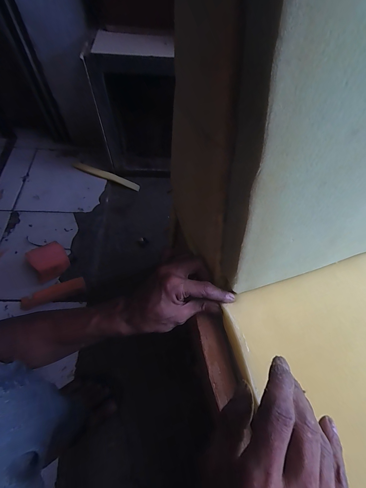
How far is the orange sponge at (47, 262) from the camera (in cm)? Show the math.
Endpoints: (31, 266), (65, 249)
Physical size ≈ 10.8 cm
Size in the image = √((65 - 31)² + (266 - 249)²) = 38 px
Focal length ≈ 240 px
Distance from the camera = focal length · physical size / size in the image = 240 · 10.8 / 38 = 68.2 cm
